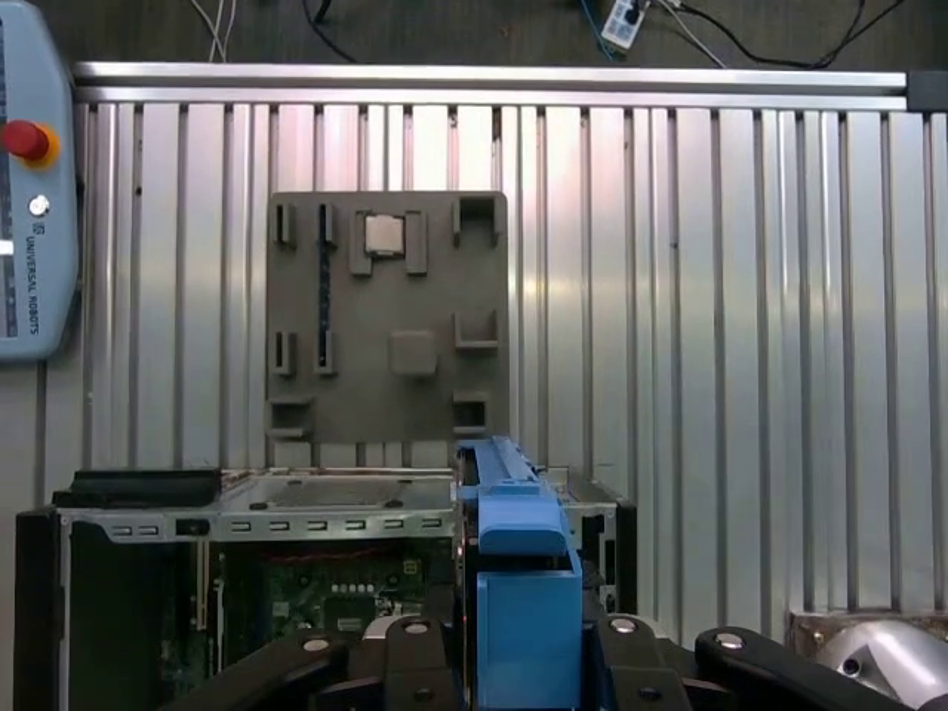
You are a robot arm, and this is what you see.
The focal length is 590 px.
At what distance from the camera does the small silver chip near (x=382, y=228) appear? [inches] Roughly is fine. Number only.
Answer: 20
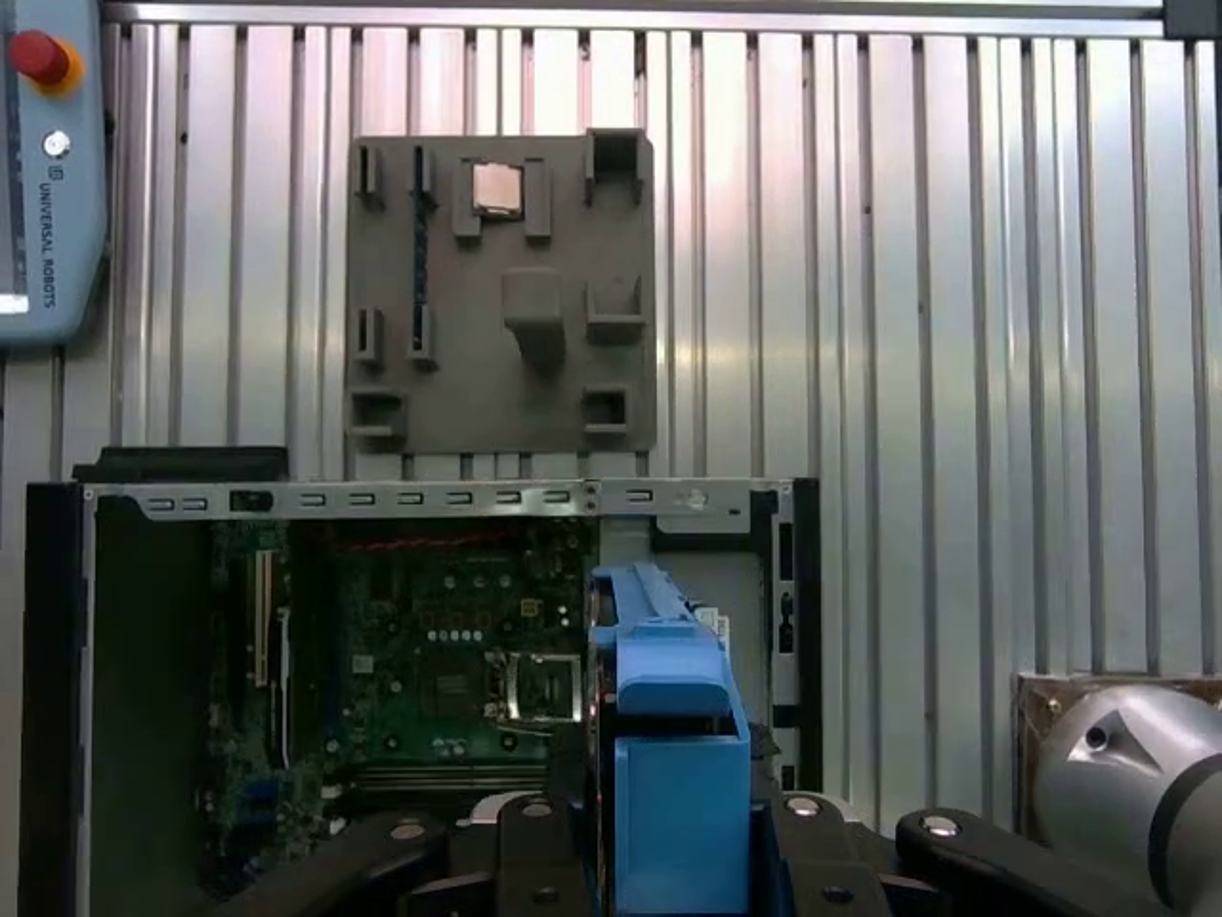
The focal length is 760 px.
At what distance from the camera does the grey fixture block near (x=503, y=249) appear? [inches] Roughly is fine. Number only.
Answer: 20
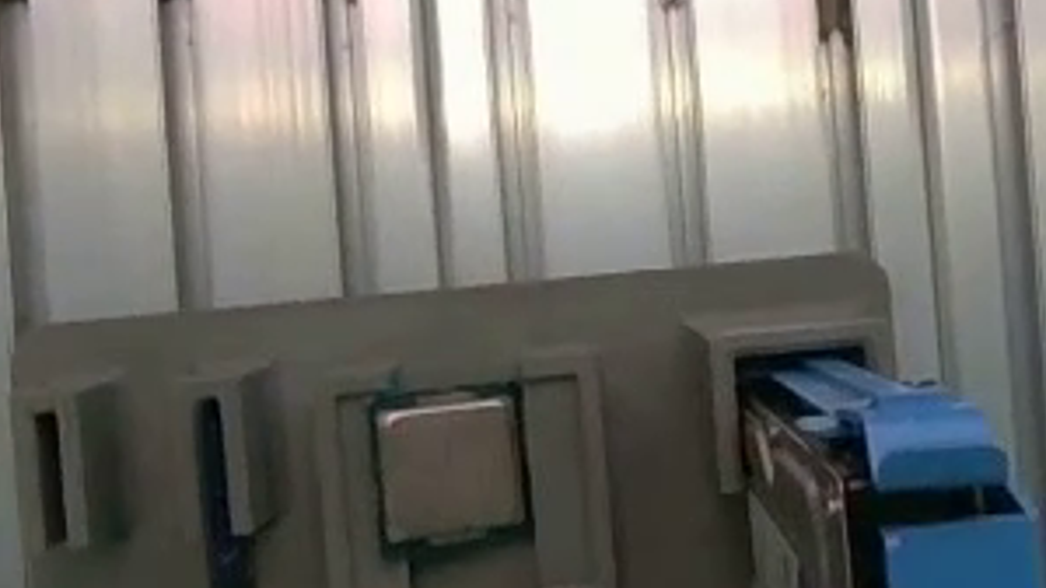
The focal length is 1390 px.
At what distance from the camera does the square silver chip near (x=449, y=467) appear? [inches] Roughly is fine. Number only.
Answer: 12
